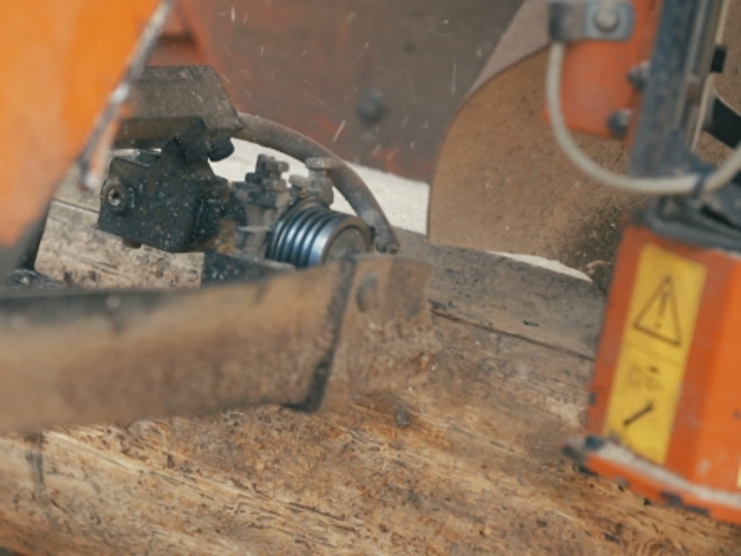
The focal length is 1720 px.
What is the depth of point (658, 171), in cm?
126.0
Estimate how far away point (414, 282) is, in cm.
142.2
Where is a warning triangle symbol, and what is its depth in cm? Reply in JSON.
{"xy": [661, 315], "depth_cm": 126.0}
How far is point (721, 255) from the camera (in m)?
1.219
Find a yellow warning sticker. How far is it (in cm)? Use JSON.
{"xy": [654, 352], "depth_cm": 126.6}
